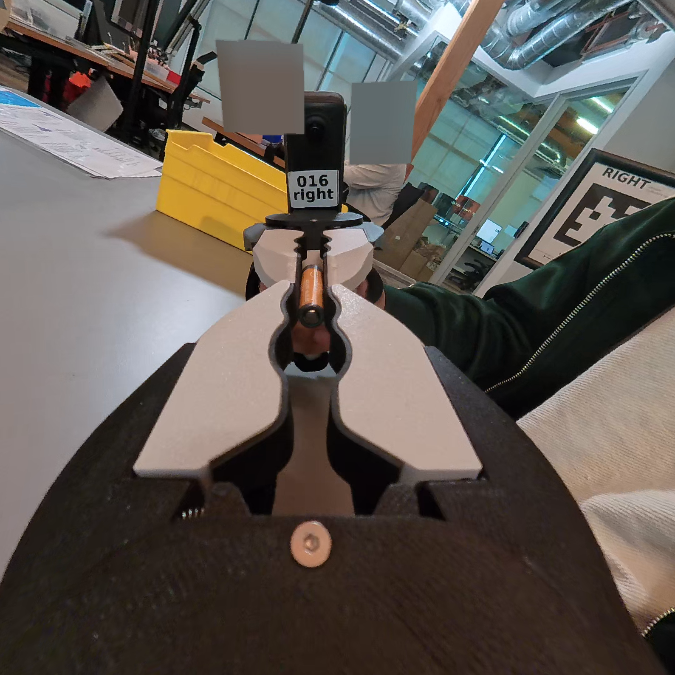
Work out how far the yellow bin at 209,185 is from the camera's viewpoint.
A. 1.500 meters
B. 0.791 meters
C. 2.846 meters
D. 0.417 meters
D. 0.417 meters
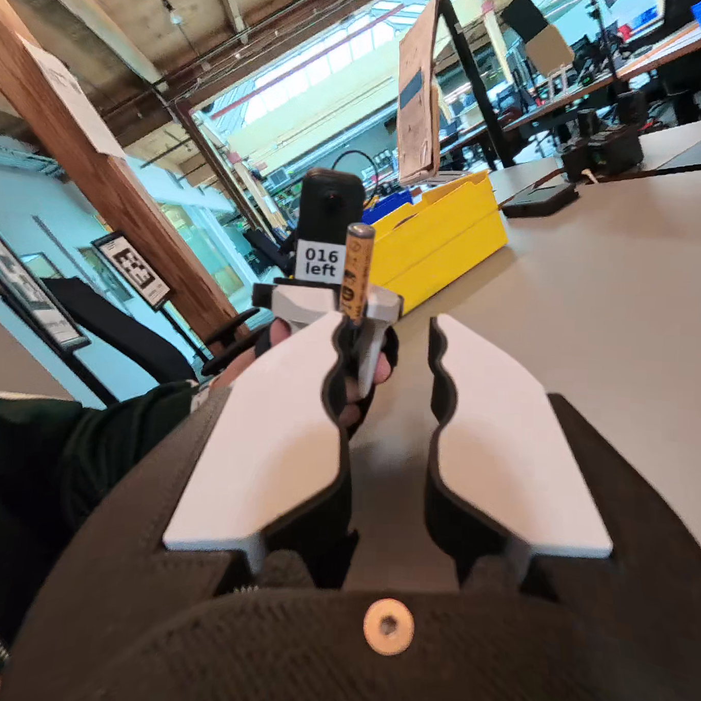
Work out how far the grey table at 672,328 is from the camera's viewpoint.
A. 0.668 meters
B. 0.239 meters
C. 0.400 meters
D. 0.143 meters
B. 0.239 meters
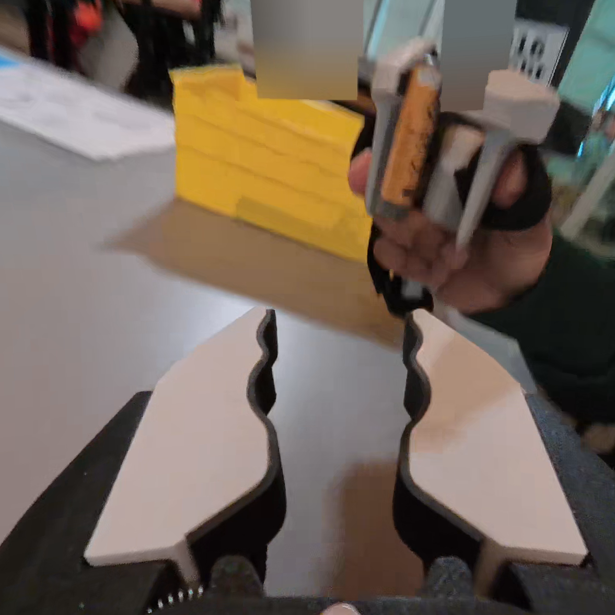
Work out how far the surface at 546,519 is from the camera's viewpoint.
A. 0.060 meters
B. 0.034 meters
A. 0.060 meters
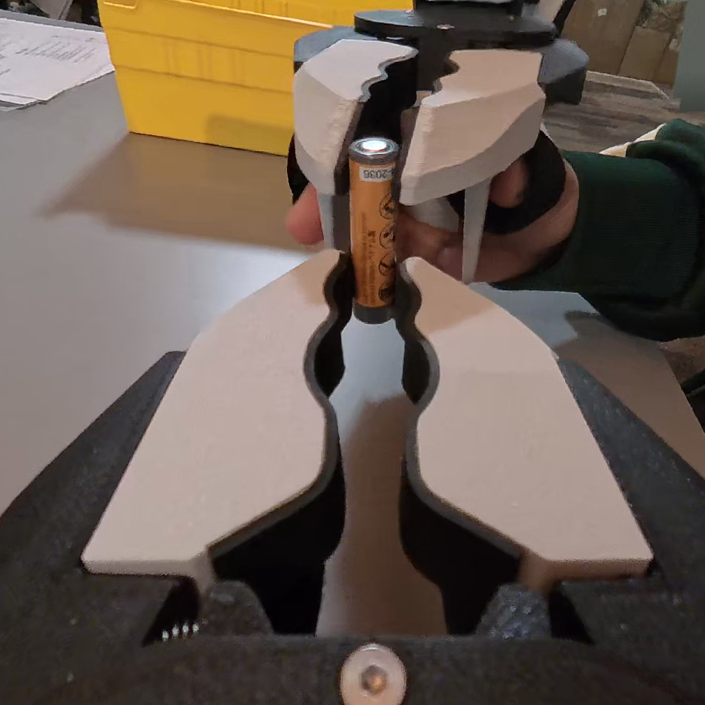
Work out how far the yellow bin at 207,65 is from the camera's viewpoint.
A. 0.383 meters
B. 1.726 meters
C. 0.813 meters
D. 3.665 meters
A. 0.383 meters
